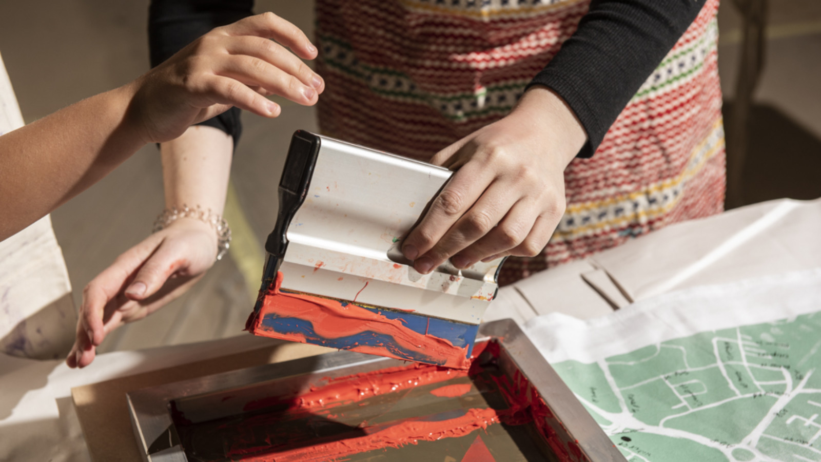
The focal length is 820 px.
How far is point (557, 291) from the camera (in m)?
0.810
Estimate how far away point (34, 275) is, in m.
0.731
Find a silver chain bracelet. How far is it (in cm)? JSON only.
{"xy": [201, 217], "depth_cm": 79.5}
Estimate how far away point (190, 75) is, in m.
0.515
